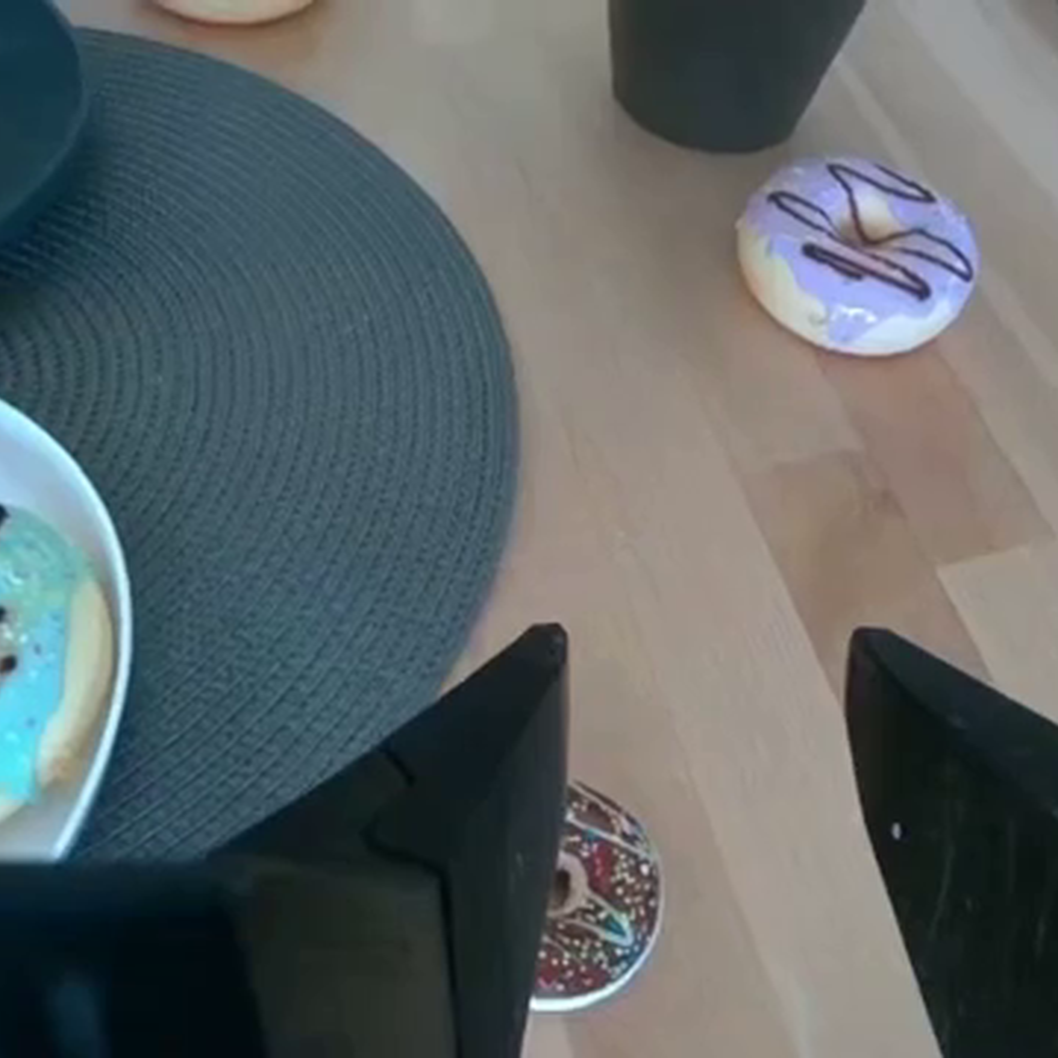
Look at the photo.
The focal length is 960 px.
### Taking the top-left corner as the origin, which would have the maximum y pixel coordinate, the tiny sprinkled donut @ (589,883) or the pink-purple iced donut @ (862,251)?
the tiny sprinkled donut

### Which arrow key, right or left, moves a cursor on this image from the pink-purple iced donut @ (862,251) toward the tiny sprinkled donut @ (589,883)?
left

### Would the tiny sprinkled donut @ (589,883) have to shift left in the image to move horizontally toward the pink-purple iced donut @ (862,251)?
no

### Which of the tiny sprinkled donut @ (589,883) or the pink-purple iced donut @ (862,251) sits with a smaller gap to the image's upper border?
the pink-purple iced donut

